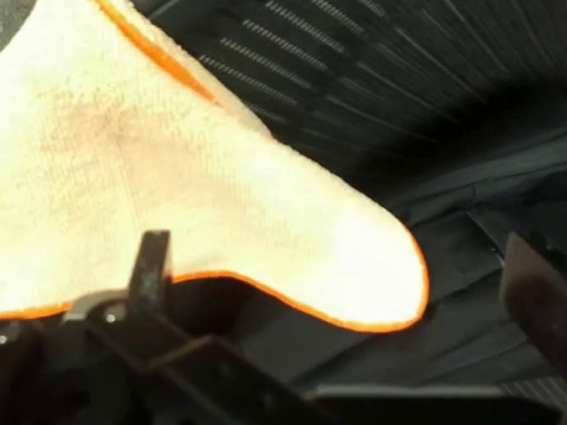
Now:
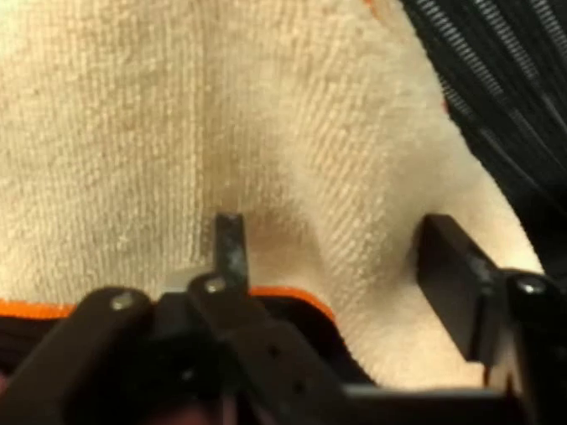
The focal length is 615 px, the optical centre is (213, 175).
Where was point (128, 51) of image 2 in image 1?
[72, 153]
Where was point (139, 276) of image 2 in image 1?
[108, 276]
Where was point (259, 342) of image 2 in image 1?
on the gripper
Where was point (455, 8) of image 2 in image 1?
[268, 83]
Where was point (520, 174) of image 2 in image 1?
[348, 151]
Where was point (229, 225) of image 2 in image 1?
[156, 240]
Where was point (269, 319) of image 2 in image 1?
on the gripper
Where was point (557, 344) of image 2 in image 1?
on the gripper
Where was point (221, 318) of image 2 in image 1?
on the gripper
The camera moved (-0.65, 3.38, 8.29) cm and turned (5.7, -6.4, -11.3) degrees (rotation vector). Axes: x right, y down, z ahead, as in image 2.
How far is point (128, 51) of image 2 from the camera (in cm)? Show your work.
Match in image 1: (72, 153)
Lens distortion: small
Without the rotation = (72, 153) rotated by (-5.7, 6.4, 11.3) degrees = (143, 194)
Disparity in y = 194 - 51 = 143 px
Pixels from centre = 194 - 175 = 19 px
Depth = (focal length · move down - pixels from centre · move ahead) / disparity = (615 · 3.38 - 19 · 8.29) / 143 = (2078.7 - 157.51) / 143 = 1921.19 / 143 = 13.4 cm
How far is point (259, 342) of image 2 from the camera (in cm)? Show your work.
Match in image 1: it moves with the camera, so can't triangulate
Depth ≈ 9.8 cm
